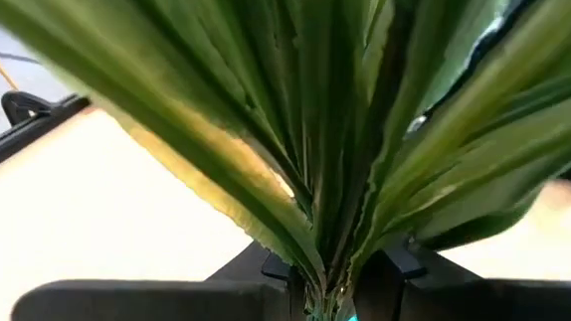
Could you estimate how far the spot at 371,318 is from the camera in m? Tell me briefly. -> Estimated at 0.074 metres.
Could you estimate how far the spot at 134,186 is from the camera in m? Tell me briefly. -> Estimated at 0.378 metres.
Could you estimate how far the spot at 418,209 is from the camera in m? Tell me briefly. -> Estimated at 0.075 metres.
